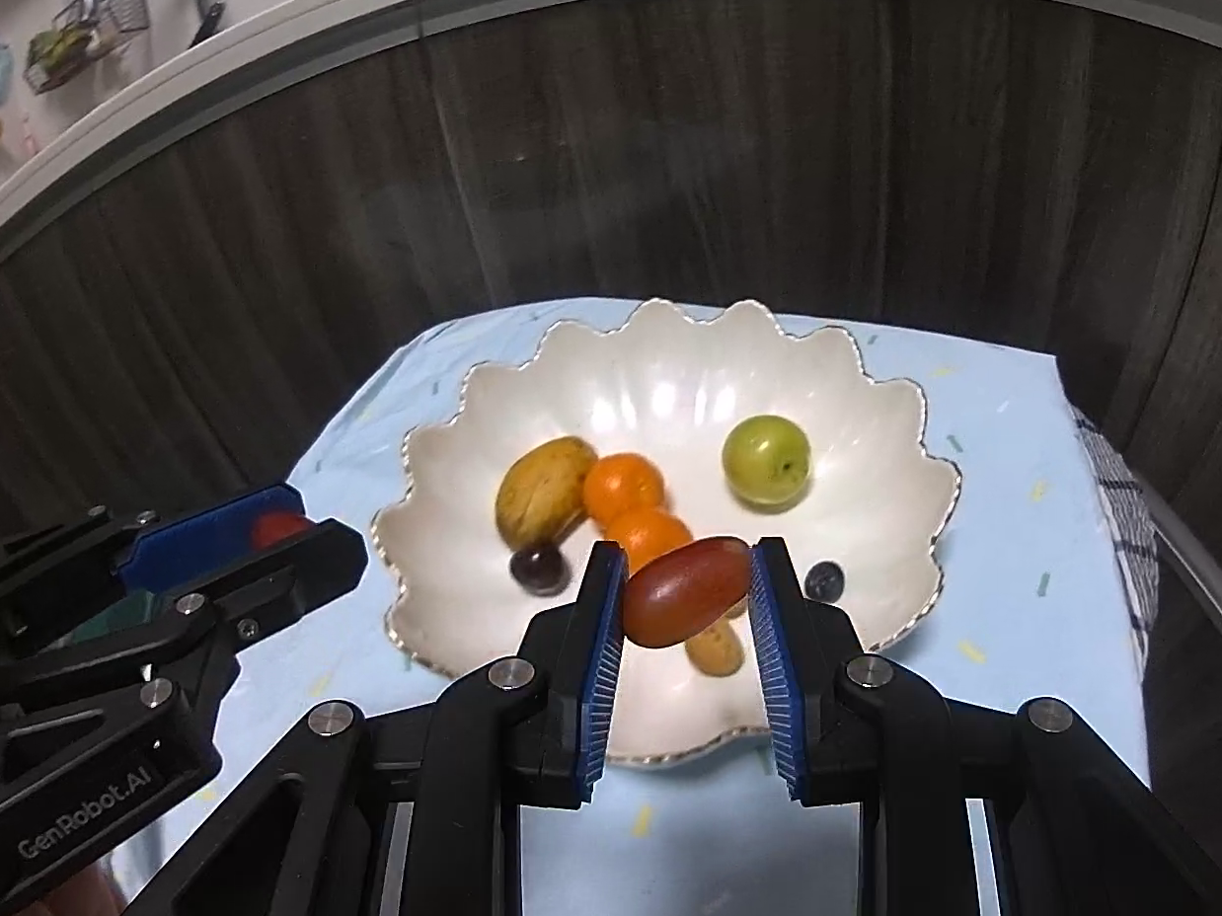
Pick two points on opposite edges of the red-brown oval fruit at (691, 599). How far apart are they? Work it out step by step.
True size ~ 1.7 cm
Edges: (666, 553), (707, 627)
Size in the image = sqrt((707 - 666)**2 + (627 - 553)**2) = 85 px
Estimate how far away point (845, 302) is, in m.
0.718
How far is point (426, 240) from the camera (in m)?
0.533
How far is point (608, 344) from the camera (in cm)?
39.2
